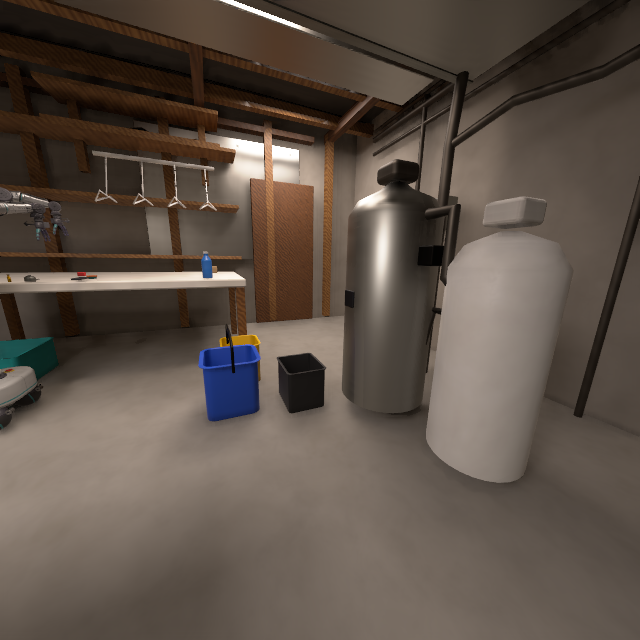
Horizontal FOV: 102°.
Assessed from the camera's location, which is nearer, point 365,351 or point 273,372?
point 365,351

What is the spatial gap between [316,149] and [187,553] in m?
4.372

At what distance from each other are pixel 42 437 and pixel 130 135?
2800mm

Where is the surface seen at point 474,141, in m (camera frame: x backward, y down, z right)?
(-2.249, -1.566, 1.356)

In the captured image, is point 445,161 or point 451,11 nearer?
point 451,11

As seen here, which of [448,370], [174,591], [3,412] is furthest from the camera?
[3,412]

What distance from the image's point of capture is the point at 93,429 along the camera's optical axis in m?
1.478

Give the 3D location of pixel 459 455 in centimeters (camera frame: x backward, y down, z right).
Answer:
(-115.1, 60.9, 62.7)

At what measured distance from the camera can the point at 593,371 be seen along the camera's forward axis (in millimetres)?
1586

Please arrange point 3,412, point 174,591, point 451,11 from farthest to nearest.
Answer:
point 3,412 → point 451,11 → point 174,591

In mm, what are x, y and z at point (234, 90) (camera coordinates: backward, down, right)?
(-2836, -2540, -946)

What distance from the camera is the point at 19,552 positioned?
34.03 inches

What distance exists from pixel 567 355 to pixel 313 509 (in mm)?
1949

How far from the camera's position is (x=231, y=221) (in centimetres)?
345.4

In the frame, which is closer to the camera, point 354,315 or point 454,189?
point 354,315

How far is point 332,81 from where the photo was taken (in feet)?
7.037

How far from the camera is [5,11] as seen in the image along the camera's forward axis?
80.24 inches

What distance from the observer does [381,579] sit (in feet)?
2.647

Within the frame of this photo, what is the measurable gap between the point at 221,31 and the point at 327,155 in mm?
2191

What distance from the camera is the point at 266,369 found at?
230.6 centimetres

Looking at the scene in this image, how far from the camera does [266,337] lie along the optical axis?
322.8 cm

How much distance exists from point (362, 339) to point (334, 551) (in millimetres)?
928

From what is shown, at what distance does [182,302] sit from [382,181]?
2.961 metres
